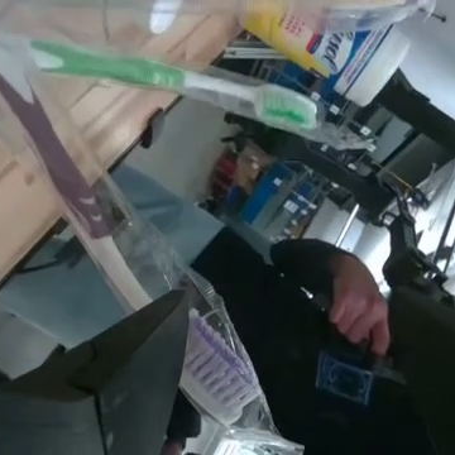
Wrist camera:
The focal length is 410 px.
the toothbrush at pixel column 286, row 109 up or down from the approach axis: up
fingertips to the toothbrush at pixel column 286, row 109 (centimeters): 11
